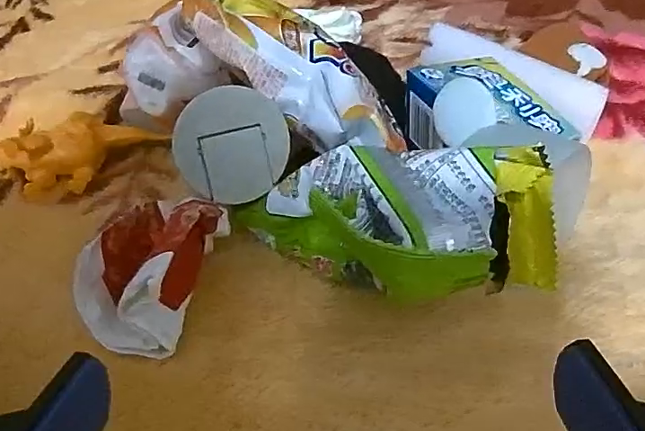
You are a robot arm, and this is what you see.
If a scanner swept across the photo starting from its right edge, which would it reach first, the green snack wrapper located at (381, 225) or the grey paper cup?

the green snack wrapper

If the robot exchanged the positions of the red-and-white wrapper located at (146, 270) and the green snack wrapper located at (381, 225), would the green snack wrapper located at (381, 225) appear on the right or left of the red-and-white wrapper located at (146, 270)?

left

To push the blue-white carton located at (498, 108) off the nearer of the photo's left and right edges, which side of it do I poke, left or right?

left

